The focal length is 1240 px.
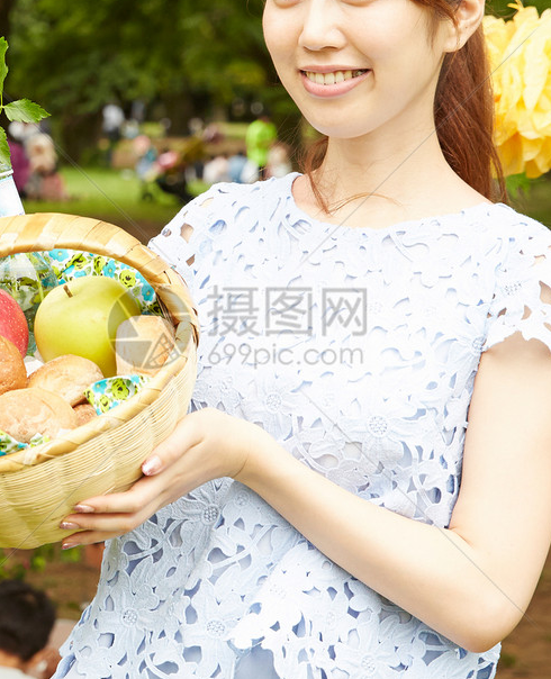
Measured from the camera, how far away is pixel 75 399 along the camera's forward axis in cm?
115

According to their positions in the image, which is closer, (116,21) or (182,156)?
(116,21)

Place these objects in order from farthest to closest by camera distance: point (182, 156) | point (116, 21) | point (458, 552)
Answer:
point (182, 156) → point (116, 21) → point (458, 552)

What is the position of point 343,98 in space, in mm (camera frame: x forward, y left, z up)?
(1299, -71, 253)

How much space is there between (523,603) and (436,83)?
0.59 m

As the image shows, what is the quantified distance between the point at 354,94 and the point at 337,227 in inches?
6.2

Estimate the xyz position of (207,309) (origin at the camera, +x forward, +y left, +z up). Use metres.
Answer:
(1.39, 0.08, 0.03)

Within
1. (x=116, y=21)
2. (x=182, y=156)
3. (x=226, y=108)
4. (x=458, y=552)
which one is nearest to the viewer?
(x=458, y=552)

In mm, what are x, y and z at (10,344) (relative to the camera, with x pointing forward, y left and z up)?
(1187, 255, -5)

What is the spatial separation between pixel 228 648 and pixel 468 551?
0.26 meters

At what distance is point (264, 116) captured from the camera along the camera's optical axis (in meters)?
25.6

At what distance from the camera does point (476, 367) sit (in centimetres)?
129

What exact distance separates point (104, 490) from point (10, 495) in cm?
9

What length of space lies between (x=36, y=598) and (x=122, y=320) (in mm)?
2347

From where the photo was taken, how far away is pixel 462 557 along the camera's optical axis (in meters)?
1.21

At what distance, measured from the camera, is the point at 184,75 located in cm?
1824

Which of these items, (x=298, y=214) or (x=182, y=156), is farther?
(x=182, y=156)

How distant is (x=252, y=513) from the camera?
1308 mm

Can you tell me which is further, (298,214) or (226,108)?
(226,108)

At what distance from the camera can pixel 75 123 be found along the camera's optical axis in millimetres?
24803

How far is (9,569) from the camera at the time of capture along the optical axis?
168 inches

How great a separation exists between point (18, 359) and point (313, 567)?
37 cm

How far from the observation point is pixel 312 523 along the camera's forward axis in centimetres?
123
